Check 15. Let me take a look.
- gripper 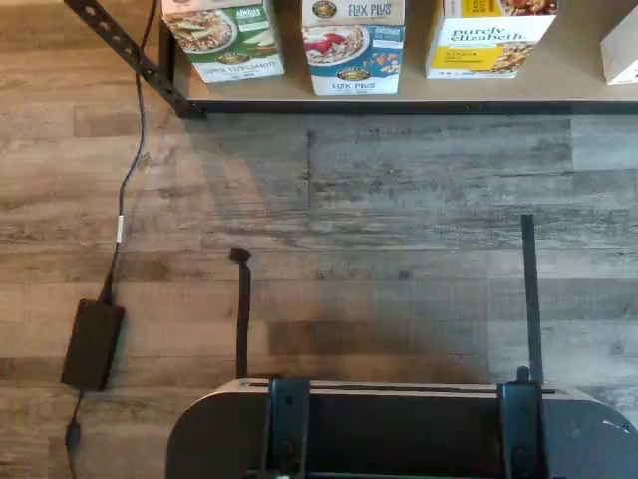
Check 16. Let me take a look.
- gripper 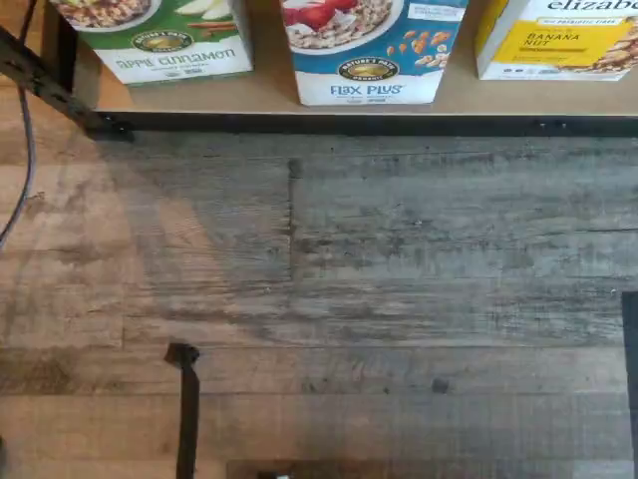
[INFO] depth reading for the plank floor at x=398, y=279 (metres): 0.63
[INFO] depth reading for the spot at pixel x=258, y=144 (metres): 0.66
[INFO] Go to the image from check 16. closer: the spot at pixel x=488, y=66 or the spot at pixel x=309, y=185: spot at pixel x=488, y=66
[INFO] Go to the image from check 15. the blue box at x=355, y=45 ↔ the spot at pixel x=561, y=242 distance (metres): 0.46
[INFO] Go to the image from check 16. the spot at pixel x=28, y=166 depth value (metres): 0.67
